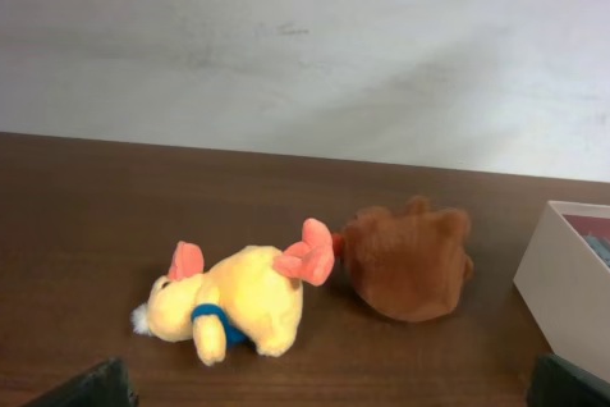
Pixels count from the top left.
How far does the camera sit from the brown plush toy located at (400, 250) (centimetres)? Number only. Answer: 33
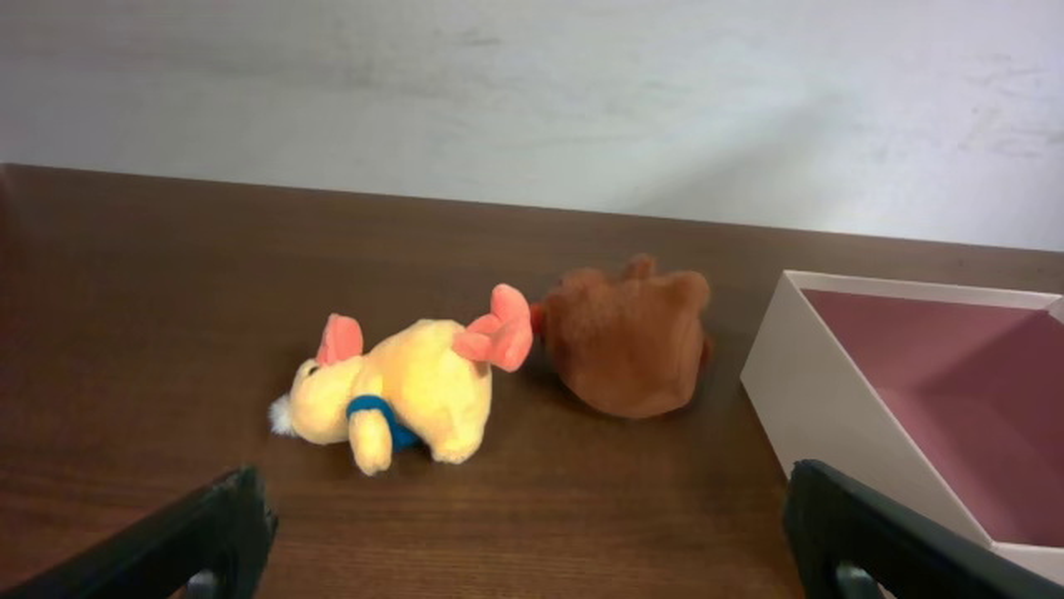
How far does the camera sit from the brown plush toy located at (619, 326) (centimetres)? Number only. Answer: 33
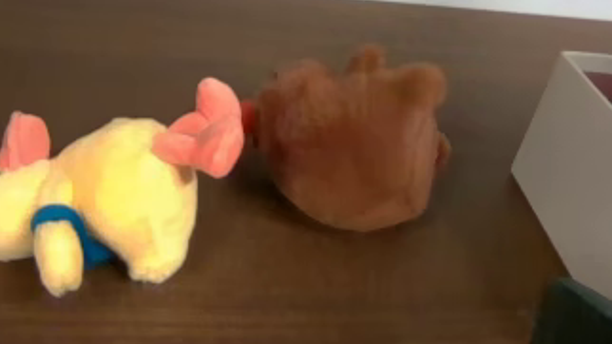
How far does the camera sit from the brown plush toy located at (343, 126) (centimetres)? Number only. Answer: 33
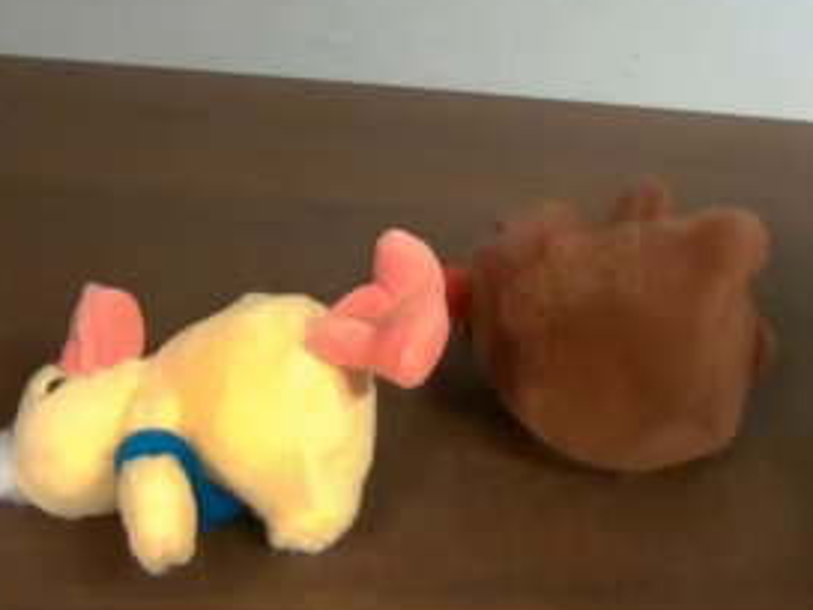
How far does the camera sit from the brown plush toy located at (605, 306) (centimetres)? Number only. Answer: 33
